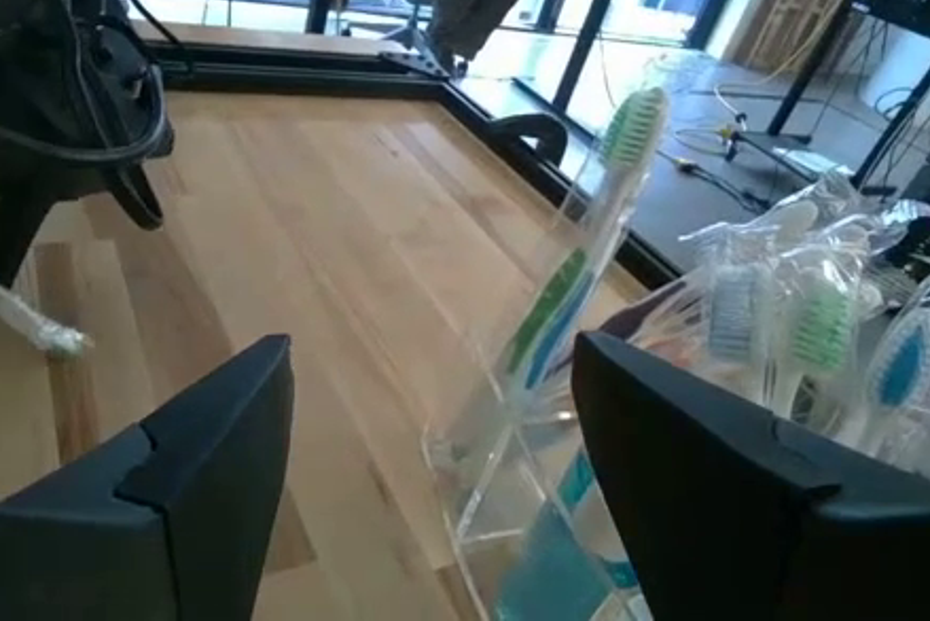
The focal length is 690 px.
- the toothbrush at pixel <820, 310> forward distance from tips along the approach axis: 3 inches
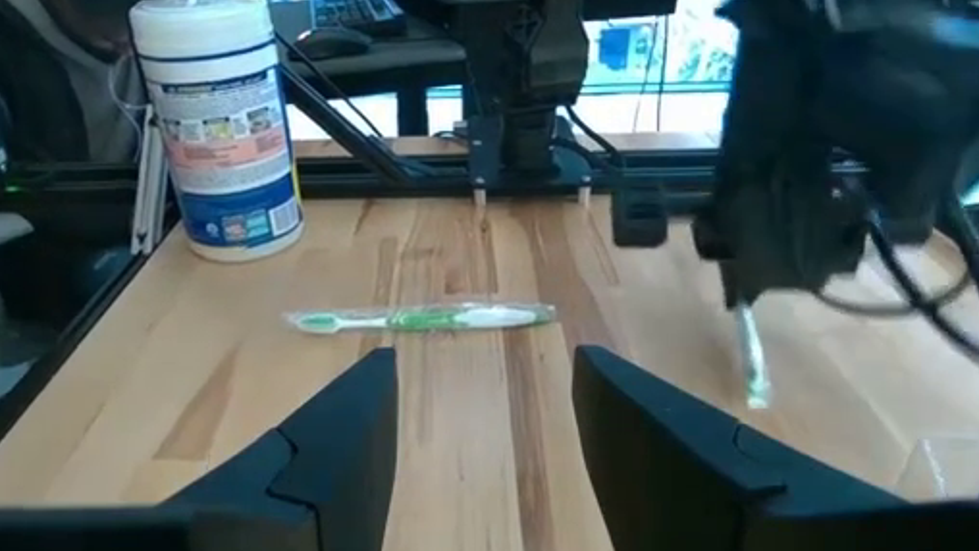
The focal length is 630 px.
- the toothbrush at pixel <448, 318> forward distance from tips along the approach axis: 13 inches
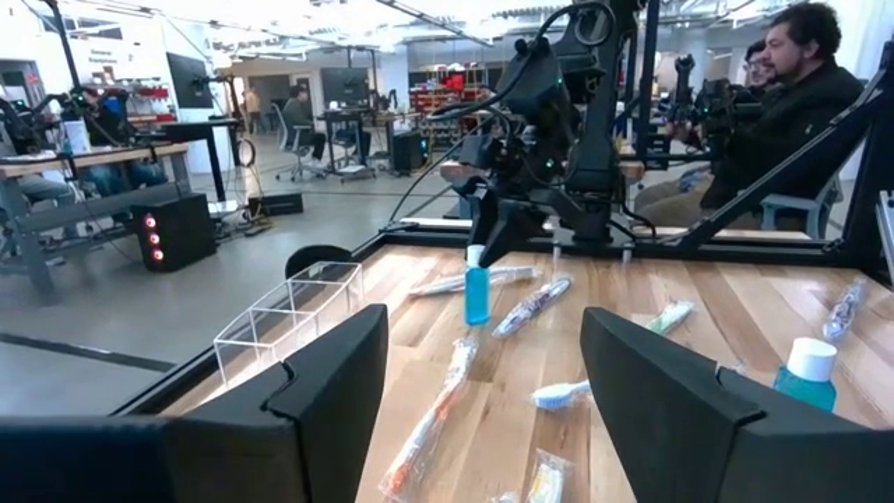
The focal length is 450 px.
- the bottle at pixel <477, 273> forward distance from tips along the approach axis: 15 inches
